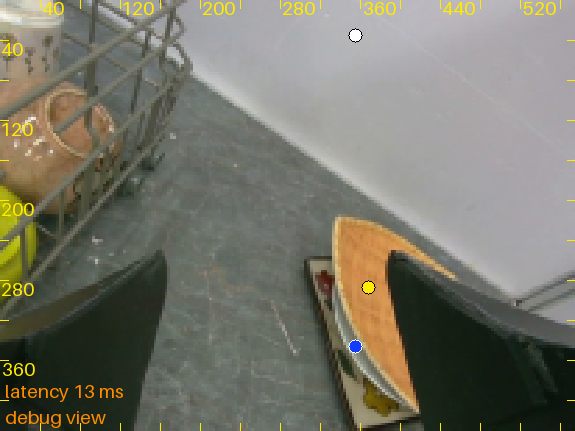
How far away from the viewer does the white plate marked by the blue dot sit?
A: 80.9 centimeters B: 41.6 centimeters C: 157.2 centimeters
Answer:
B
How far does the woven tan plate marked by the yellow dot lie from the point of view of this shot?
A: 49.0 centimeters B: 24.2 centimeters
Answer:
A
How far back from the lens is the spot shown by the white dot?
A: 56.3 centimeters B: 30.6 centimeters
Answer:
A
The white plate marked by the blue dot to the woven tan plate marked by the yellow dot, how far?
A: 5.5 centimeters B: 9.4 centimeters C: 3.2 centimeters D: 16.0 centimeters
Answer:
B
